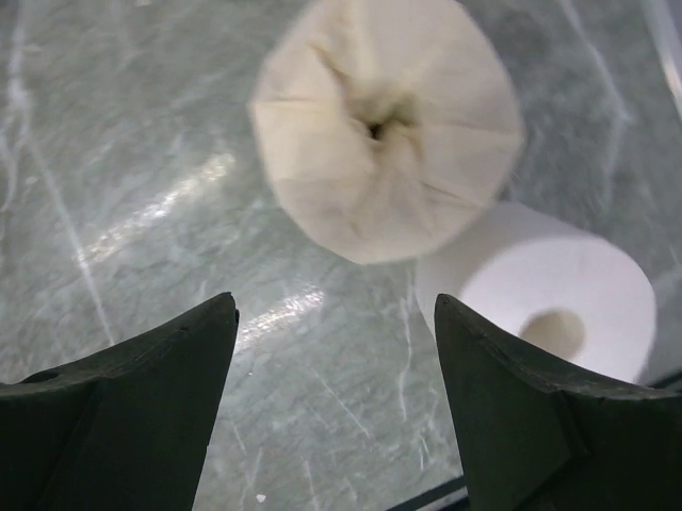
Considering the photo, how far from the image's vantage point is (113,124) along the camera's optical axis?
0.903ft

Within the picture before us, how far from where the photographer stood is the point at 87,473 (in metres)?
0.068

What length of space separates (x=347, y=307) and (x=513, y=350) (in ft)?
0.753

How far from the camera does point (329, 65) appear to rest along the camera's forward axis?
0.160m

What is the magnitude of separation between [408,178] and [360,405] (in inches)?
9.09

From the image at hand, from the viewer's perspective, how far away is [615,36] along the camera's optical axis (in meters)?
0.266

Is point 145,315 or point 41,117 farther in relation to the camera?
point 145,315

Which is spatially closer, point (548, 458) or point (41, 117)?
point (548, 458)

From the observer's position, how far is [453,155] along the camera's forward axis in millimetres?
175

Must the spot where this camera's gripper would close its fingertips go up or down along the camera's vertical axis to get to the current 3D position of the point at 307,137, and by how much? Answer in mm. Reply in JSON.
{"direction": "up", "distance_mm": 65}

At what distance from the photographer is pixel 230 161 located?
0.284 metres

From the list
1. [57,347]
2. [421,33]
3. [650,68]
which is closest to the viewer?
[421,33]

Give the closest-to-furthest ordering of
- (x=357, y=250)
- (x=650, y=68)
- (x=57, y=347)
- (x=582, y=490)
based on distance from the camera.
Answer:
(x=582, y=490) → (x=357, y=250) → (x=650, y=68) → (x=57, y=347)

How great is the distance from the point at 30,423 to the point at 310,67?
0.143 m

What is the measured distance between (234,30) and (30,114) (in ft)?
0.482

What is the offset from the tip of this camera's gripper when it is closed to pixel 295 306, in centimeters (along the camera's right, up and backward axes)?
(-3.5, -2.1, -16.7)

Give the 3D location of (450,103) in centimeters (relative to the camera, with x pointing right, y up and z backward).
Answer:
(4.1, 6.1, -17.0)

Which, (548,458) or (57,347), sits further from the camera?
(57,347)

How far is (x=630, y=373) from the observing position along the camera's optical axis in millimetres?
222

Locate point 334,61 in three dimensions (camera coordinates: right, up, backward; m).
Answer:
(-0.006, 0.074, -0.160)

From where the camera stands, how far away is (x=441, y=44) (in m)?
0.164

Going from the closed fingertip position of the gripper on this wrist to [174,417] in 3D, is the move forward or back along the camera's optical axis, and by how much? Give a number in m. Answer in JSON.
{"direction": "back", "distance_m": 0.051}

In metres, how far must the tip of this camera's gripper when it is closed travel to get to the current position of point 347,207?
0.049

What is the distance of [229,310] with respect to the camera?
5.58 inches

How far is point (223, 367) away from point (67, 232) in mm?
234

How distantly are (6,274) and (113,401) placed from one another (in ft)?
1.025

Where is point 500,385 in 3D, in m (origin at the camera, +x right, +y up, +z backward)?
(0.031, -0.027, -0.084)
